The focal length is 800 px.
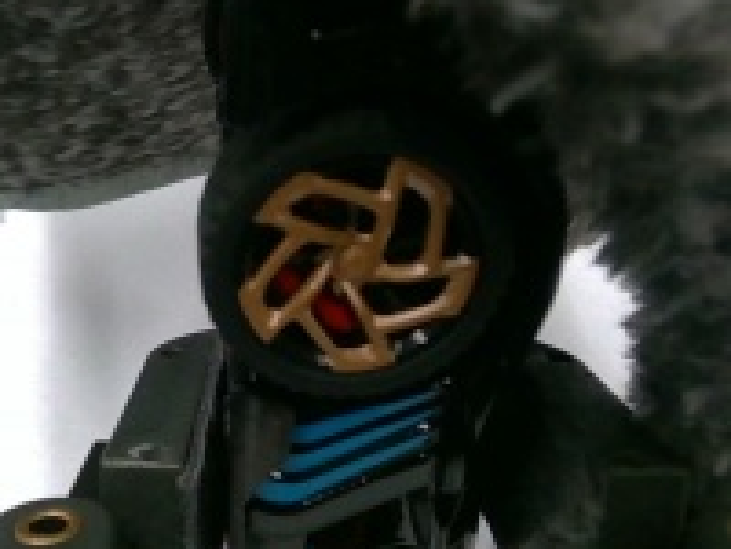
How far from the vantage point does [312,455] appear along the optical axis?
0.252ft

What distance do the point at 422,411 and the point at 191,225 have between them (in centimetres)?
17.0

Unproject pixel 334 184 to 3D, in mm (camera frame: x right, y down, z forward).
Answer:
(-3, -7, 65)

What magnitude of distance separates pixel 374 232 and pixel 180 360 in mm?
33

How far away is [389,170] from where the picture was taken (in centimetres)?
6.6

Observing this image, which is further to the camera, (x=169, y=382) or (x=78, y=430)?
(x=78, y=430)

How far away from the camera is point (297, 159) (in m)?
0.064

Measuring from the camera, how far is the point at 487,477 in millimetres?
85

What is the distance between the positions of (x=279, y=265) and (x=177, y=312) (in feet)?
0.497

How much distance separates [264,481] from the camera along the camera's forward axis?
0.077 m

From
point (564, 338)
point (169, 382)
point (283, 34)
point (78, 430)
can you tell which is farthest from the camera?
point (564, 338)

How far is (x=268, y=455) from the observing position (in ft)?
0.251

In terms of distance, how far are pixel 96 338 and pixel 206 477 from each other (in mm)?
141

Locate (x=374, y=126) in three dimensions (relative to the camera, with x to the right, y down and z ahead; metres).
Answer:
(0.001, -0.011, 0.064)

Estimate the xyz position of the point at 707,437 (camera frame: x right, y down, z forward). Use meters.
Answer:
(0.032, 0.015, 0.078)

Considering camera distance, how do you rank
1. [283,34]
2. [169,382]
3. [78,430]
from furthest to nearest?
1. [78,430]
2. [169,382]
3. [283,34]

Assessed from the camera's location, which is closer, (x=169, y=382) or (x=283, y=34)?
(x=283, y=34)

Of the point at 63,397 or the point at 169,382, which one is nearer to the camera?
the point at 169,382

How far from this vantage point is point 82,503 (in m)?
0.066

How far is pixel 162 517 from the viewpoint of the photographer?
6.8cm

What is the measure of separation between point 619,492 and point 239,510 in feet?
0.117

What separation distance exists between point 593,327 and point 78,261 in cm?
14.7

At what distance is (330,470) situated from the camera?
0.077 metres
